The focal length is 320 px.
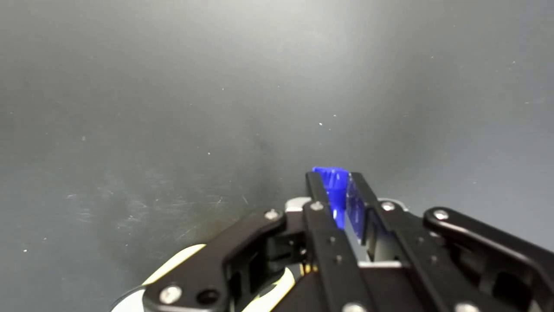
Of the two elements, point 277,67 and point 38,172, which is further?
point 38,172

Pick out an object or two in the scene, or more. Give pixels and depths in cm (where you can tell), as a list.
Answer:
- blue cap [337, 188]: 17.0 cm
- mug [175, 262]

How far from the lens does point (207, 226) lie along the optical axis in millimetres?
273

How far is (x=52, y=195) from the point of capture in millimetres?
279

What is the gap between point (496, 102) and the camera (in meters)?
0.249

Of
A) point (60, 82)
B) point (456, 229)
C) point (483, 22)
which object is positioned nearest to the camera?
point (456, 229)

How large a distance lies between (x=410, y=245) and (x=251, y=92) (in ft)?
0.634

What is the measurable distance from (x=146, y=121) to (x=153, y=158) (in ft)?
0.105

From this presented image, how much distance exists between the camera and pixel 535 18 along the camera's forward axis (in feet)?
0.791

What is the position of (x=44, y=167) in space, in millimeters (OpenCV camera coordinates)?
(-204, 8, 277)

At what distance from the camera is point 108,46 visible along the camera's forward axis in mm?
264

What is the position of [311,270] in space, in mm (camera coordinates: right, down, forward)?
(11, 36, 101)

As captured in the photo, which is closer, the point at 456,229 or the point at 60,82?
the point at 456,229

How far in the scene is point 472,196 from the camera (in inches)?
10.09

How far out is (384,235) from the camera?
0.360ft

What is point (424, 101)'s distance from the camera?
0.252 m

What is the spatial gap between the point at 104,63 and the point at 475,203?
0.325 metres

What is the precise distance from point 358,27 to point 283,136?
0.104 metres
